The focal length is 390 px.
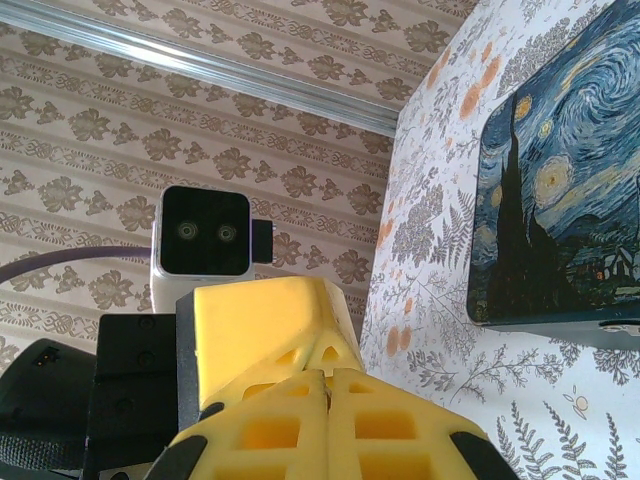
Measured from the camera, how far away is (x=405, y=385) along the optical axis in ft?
1.42

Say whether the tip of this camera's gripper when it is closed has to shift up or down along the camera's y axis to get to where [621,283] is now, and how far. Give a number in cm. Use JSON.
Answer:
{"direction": "up", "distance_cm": 2.2}

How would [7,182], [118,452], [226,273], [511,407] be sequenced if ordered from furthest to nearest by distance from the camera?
1. [7,182]
2. [511,407]
3. [226,273]
4. [118,452]

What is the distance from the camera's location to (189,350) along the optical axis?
0.357 ft

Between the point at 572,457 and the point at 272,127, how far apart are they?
71.8 centimetres

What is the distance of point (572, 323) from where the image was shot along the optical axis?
14.3 centimetres

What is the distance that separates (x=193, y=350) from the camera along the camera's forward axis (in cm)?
10.5

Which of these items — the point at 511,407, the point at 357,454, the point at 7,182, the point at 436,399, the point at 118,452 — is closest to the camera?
the point at 357,454

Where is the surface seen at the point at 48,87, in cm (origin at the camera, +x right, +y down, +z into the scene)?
(-51.5, -28.5, 72.4)

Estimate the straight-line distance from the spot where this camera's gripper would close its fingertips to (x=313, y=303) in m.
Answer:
0.02

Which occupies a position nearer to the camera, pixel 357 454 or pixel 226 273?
pixel 357 454

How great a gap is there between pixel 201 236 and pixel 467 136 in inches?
13.93

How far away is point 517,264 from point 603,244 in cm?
4.5

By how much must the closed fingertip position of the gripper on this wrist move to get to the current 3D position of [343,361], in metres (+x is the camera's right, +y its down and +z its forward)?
(0.004, -0.004, 0.007)

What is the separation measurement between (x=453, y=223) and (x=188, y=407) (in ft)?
1.19

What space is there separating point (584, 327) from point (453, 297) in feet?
0.76

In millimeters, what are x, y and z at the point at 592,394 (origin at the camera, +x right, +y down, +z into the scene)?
(144, 83, 206)

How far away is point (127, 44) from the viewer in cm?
75.1

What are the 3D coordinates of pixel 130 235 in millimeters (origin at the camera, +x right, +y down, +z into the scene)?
(-344, -8, 695)

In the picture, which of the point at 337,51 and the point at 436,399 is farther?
the point at 337,51

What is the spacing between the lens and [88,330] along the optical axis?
649 mm

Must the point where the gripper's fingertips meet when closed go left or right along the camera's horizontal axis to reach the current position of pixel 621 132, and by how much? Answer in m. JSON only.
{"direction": "right", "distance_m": 0.105}

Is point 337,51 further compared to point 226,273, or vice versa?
point 337,51

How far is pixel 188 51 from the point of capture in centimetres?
75.8

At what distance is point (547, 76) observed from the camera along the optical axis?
0.613 feet

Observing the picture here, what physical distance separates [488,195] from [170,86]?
73.5 centimetres

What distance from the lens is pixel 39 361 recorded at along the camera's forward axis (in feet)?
0.63
